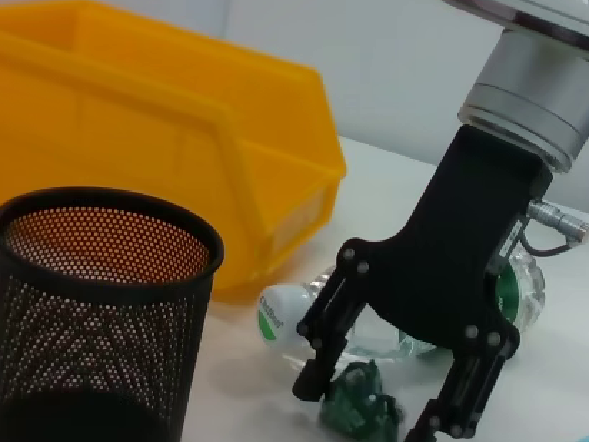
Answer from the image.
Input: For this photo, is the pen holder @ [90, 356] or point [472, 385] closer to the camera? Answer in a sentence.
Output: It's the pen holder @ [90, 356].
Input: Checking: how far is point [393, 140] from my camera right now? Tell me briefly.
Output: 90 centimeters or so.
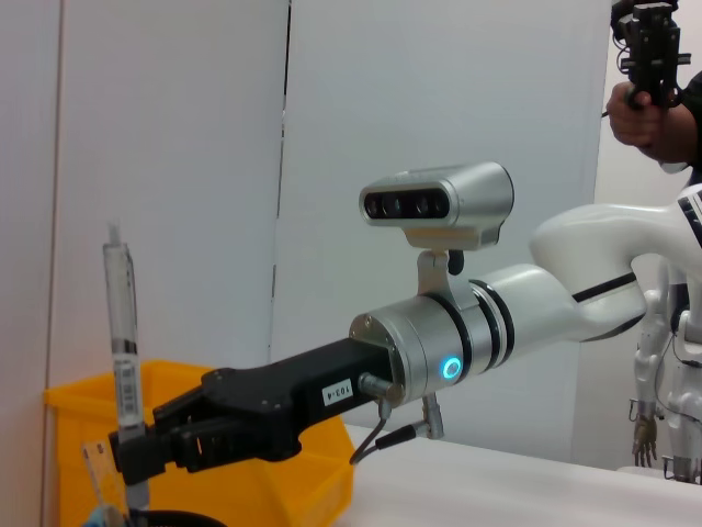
Input: For this photo, is point [163, 279] or point [661, 438] closer to the camera? Answer in a sentence.
Output: It's point [163, 279].
Input: Checking: how far is point [373, 279] from my camera right now? Tell me briefly.
Output: 90 centimeters or so.
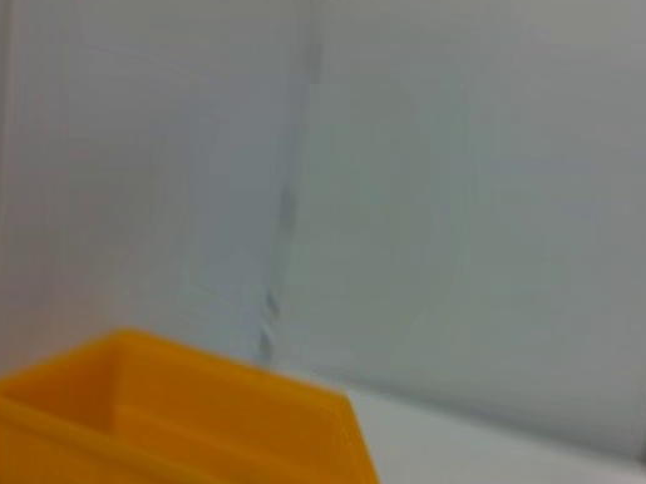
Input: For this photo, is point [317, 47] or point [285, 380] closer to the camera? Answer in a sentence.
Output: It's point [285, 380].
Input: Checking: how far is point [479, 261] from my camera right now? Tell me briefly.
Output: 78 centimeters or so.
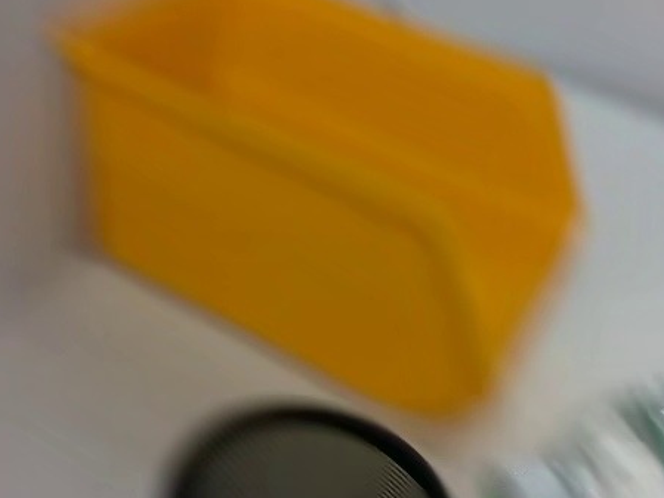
Input: For this photo, is point [528, 6] or point [175, 210] closer to the camera? Answer in a sentence.
Output: It's point [175, 210].
Input: Checking: how far is point [469, 244] from my camera right now? Tell me briefly.
Output: 49 centimeters or so.
